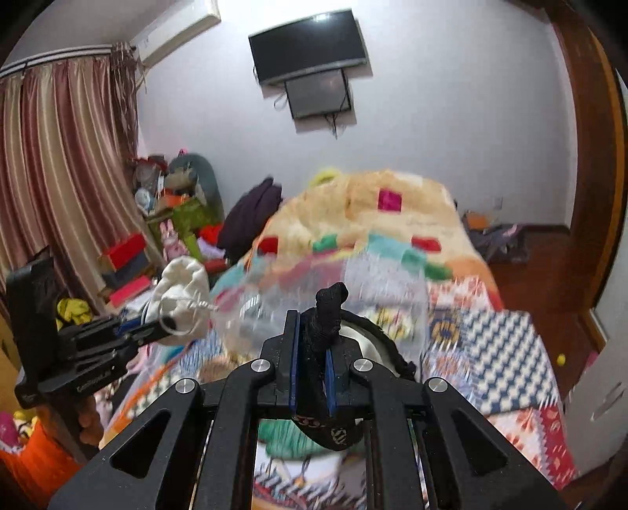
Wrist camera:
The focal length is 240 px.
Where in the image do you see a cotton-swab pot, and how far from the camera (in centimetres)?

No cotton-swab pot visible.

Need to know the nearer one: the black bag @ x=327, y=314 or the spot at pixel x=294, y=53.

The black bag @ x=327, y=314.

